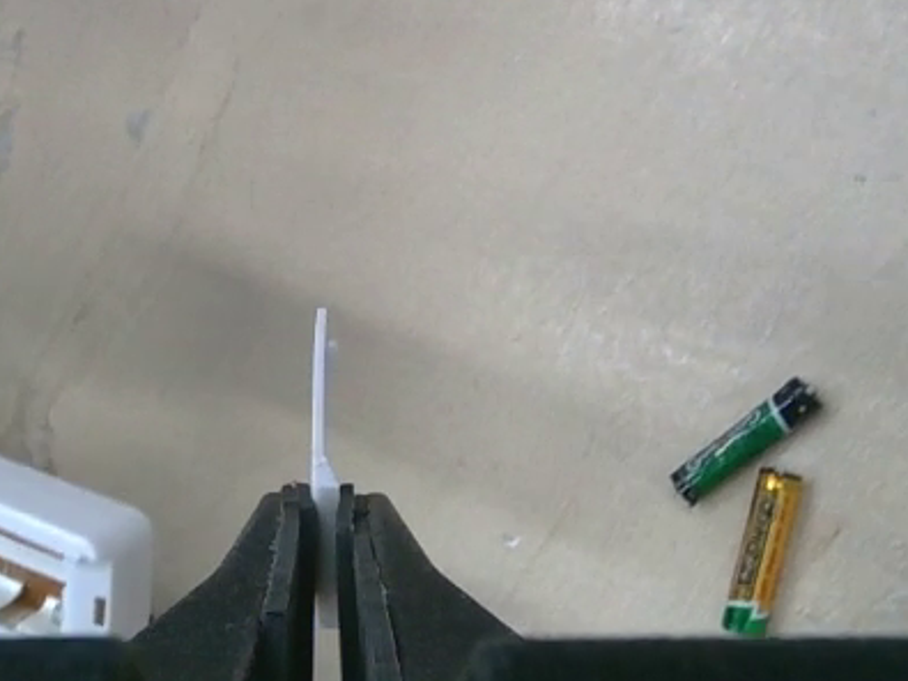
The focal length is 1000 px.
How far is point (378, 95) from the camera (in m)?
0.36
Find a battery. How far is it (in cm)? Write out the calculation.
Position in the image: (794, 406)
Edges: (679, 493), (811, 390)
Size in the image = sqrt((811 - 679)^2 + (493 - 390)^2) = 167 px
Real size ≈ 4.3 cm
Depth = focal length * real size / size in the image = 1000 * 4.3 / 167 = 25.7 cm
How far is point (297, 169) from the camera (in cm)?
38.1
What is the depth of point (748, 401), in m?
0.27
